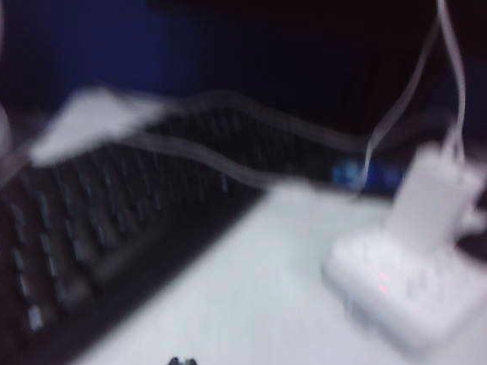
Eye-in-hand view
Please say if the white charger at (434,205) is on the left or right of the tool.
Should be right.

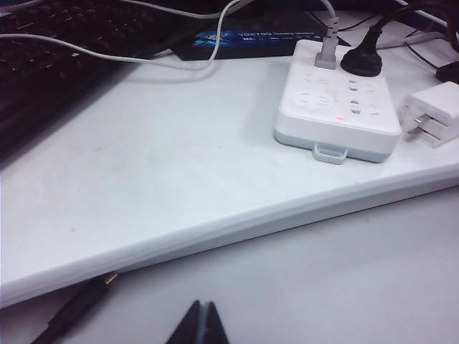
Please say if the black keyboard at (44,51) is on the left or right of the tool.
Should be left.

